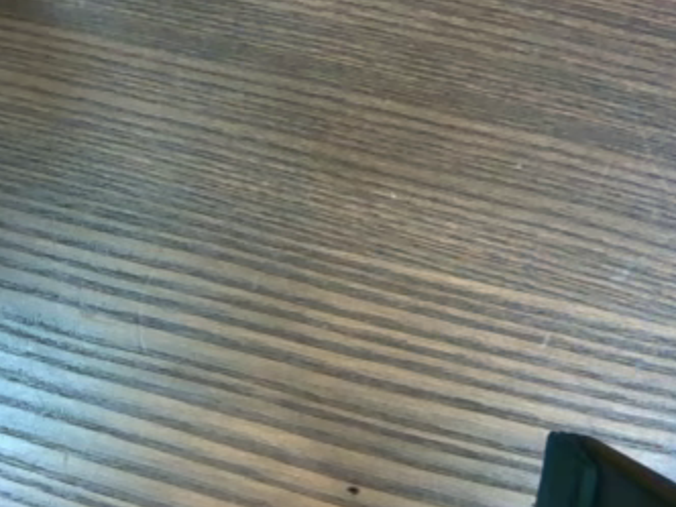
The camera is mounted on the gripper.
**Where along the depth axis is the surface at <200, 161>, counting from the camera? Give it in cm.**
15.6cm.

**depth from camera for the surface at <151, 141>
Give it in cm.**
15.5cm.

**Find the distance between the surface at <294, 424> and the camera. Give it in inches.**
6.7in.

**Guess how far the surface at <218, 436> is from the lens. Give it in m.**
0.172m.

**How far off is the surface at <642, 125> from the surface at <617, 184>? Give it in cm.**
1.3cm.

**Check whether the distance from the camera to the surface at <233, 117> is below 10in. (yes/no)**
Yes.

